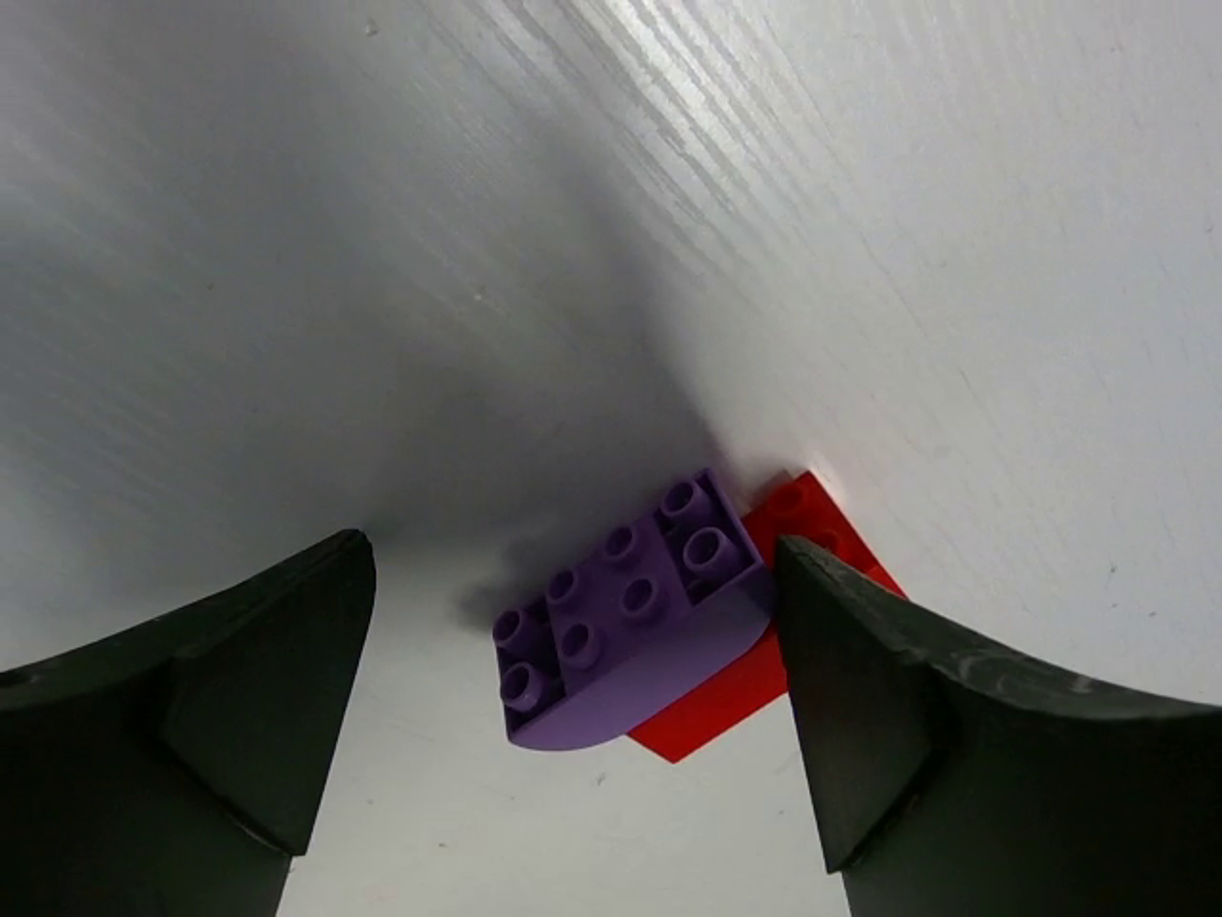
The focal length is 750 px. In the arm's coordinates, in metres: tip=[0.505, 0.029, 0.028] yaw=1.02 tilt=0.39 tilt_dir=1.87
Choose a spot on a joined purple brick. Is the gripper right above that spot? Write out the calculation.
Joined purple brick: at (669, 602)
Spot straight below the gripper: (555, 511)
Offset right in the image ~ 0.015 m
Offset up in the image ~ -0.003 m
Image right, in the arm's axes = (cos(yaw), sin(yaw)) = (cos(1.02), sin(1.02)) = (0.523, 0.852)
Image up, in the arm's axes = (-sin(yaw), cos(yaw)) = (-0.852, 0.523)
Move = offset right * image right + offset up * image up = 0.015 * (0.523, 0.852) + (-0.003) * (-0.852, 0.523) = (0.010, 0.011) m
Goal = tip + move = (0.505, 0.029) + (0.010, 0.011) = (0.515, 0.040) m
Length of the move = sqrt(0.010**2 + 0.011**2) = 0.015 m
Lined up (within 0.02 m)? 0.015 < 0.02, so yes
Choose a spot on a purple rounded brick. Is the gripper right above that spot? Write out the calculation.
Purple rounded brick: at (711, 554)
Spot straight below the gripper: (555, 511)
Offset right in the image ~ 0.025 m
Offset up in the image ~ 0.004 m
Image right, in the arm's axes = (cos(yaw), sin(yaw)) = (cos(1.02), sin(1.02)) = (0.523, 0.852)
Image up, in the arm's axes = (-sin(yaw), cos(yaw)) = (-0.852, 0.523)
Move = offset right * image right + offset up * image up = 0.025 * (0.523, 0.852) + 0.004 * (-0.852, 0.523) = (0.010, 0.023) m
Goal = tip + move = (0.505, 0.029) + (0.010, 0.023) = (0.515, 0.052) m
Length of the move = sqrt(0.010**2 + 0.023**2) = 0.025 m
Lined up (within 0.02 m)? 0.025 >= 0.02, so no
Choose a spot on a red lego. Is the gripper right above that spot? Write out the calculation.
Red lego: at (799, 507)
Spot straight below the gripper: (555, 511)
Offset right in the image ~ 0.051 m
Offset up in the image ~ -0.001 m
Image right, in the arm's axes = (cos(yaw), sin(yaw)) = (cos(1.02), sin(1.02)) = (0.523, 0.852)
Image up, in the arm's axes = (-sin(yaw), cos(yaw)) = (-0.852, 0.523)
Move = offset right * image right + offset up * image up = 0.051 * (0.523, 0.852) + (-0.001) * (-0.852, 0.523) = (0.028, 0.043) m
Goal = tip + move = (0.505, 0.029) + (0.028, 0.043) = (0.533, 0.072) m
Length of the move = sqrt(0.028**2 + 0.043**2) = 0.051 m
Lined up (within 0.02 m)? 0.051 >= 0.02, so no
